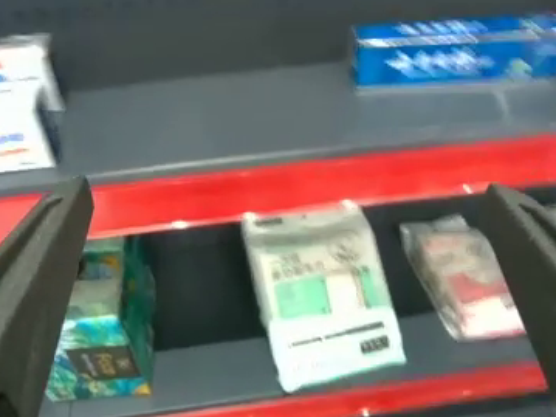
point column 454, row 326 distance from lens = 72.7 centimetres
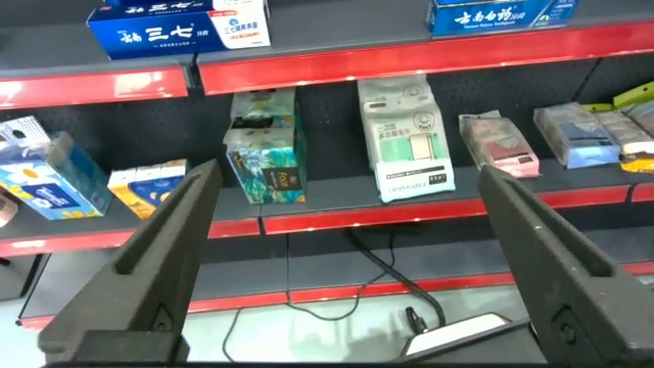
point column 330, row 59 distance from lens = 43.7 centimetres
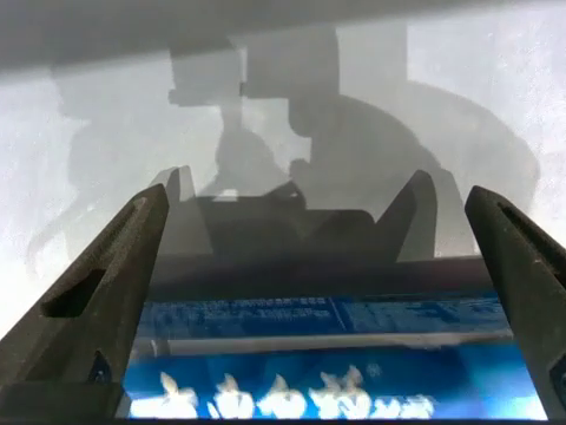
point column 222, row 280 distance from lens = 15.3 centimetres
